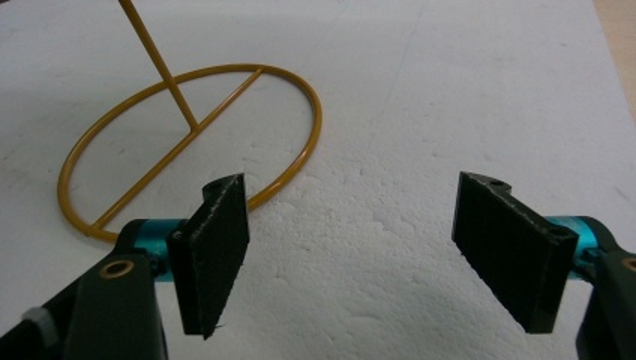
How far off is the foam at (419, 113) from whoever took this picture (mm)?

Its depth is about 196 mm.

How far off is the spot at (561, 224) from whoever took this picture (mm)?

Its depth is about 75 mm.

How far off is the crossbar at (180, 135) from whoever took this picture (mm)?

Its depth is about 211 mm.

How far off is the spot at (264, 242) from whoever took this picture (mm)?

Its depth is about 148 mm.

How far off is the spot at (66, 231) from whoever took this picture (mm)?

Its depth is about 168 mm.

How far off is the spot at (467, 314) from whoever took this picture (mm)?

Its depth is about 116 mm.

